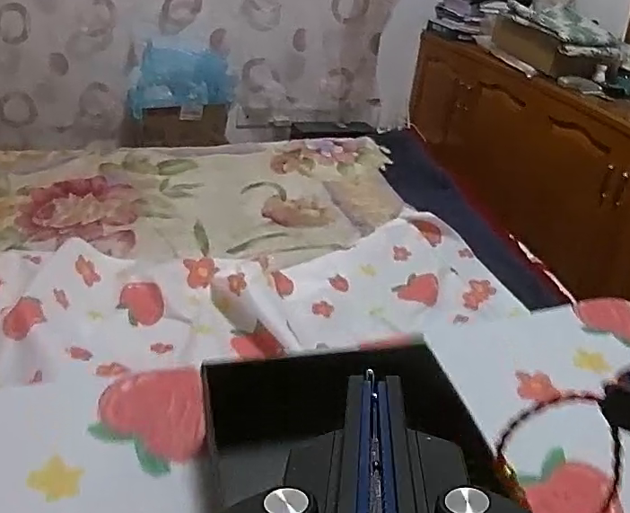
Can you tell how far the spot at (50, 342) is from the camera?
It's 61.3 centimeters away.
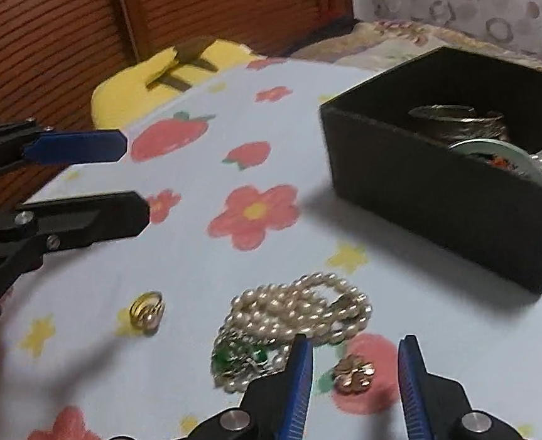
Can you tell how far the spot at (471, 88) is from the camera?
It's 22.8 centimeters away.
